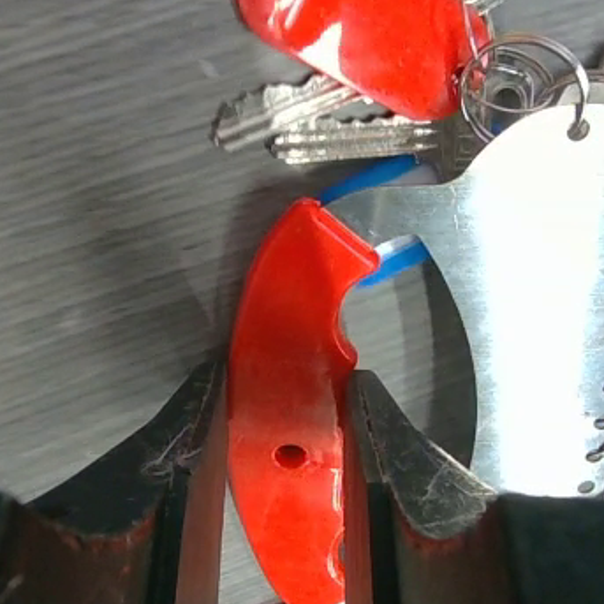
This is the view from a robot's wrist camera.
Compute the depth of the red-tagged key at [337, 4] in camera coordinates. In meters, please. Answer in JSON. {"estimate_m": 0.114}
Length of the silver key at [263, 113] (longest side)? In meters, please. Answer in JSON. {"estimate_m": 0.025}
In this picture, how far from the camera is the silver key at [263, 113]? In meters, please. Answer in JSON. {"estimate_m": 0.124}
